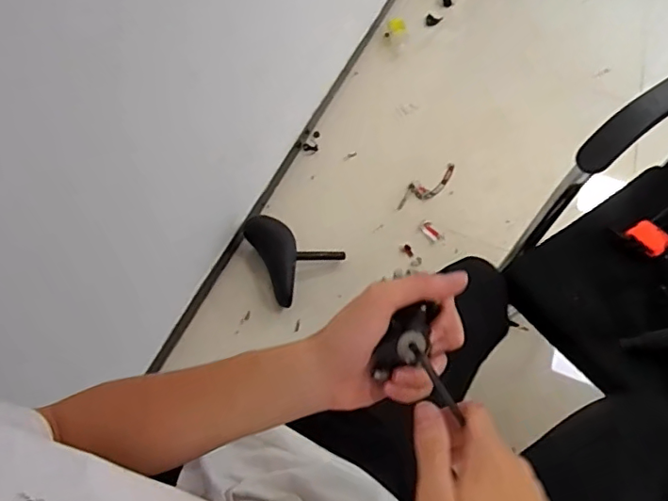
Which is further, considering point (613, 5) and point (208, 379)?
point (613, 5)

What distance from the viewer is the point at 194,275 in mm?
1187

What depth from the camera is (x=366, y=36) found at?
1.792 m

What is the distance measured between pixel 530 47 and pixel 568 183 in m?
1.660

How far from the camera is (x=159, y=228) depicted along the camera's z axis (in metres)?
1.103

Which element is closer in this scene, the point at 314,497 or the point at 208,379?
the point at 208,379

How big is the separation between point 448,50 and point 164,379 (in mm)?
2220

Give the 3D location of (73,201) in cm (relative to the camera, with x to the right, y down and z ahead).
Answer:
(-46.5, -8.8, 98.7)

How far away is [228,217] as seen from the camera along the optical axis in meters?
1.213

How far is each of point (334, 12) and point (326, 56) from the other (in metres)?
0.135

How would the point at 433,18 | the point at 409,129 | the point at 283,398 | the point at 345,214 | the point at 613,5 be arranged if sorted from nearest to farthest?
the point at 283,398 < the point at 345,214 < the point at 409,129 < the point at 433,18 < the point at 613,5

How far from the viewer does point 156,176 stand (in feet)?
3.392

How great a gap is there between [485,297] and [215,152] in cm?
62.4

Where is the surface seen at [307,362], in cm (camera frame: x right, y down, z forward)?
(-1.9, 7.8, 38.8)

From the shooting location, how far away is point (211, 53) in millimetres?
1053

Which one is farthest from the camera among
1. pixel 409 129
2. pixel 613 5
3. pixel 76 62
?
pixel 613 5

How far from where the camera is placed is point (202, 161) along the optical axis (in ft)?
3.598

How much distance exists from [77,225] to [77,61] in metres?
0.340

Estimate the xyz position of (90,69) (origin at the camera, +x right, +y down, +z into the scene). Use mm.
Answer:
(-357, -266, 810)

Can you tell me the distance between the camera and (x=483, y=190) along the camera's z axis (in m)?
1.522

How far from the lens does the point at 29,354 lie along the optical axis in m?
1.087

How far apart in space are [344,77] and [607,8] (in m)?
1.221

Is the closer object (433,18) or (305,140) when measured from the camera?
(305,140)
